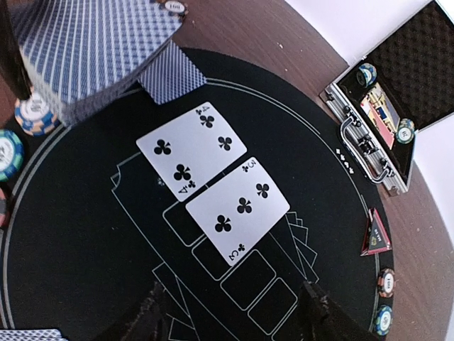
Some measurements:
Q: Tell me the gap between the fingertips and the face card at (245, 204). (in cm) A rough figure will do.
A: 12 cm.
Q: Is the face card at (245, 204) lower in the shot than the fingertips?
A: No.
